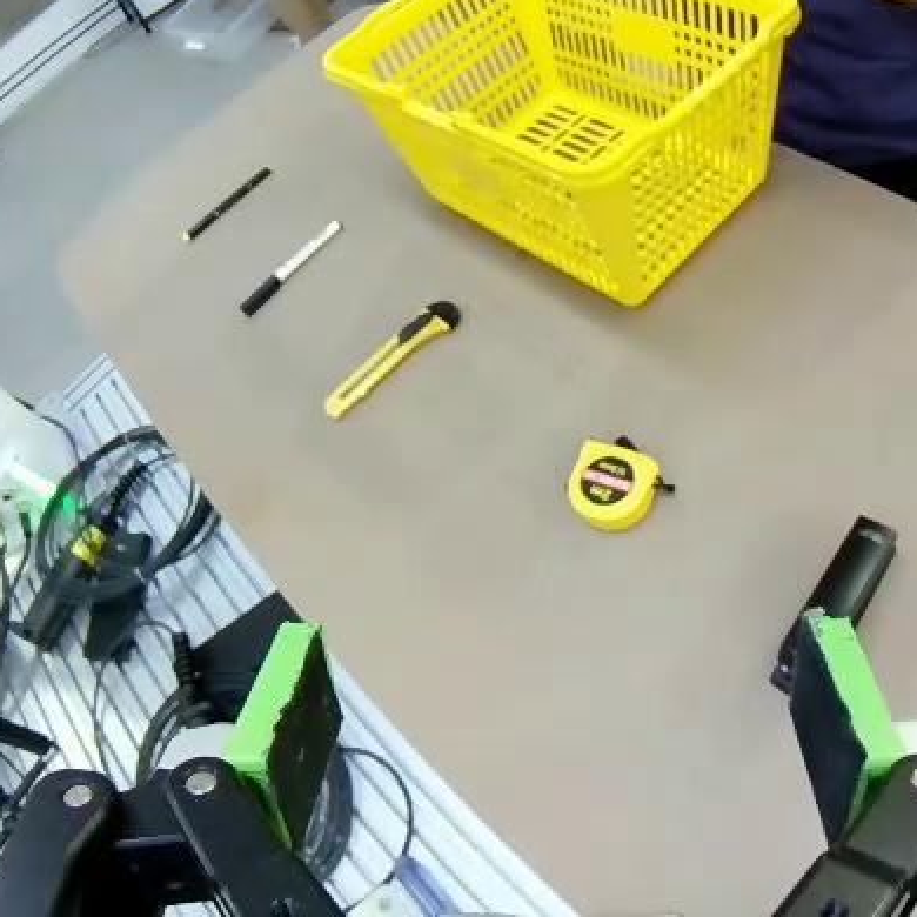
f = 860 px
Of two statements, 'the tape measure is left of the centre' and 'the tape measure is right of the centre', which is true, the first or the second? Answer: the second
Should the camera pan left to bring the tape measure to the centre of the shot? Answer: no
